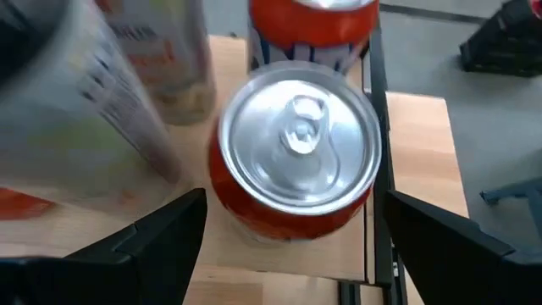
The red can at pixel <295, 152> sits 4 in from the camera.
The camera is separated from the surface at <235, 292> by 12 in.
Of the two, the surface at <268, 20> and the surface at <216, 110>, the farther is the surface at <216, 110>.
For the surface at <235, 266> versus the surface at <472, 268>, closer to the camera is the surface at <472, 268>.
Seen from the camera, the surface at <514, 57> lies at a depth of 61 in.
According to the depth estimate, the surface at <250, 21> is 5 in from the camera.
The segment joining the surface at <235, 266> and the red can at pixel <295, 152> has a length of 5 in.
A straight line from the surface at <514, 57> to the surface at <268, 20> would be 80 in long.
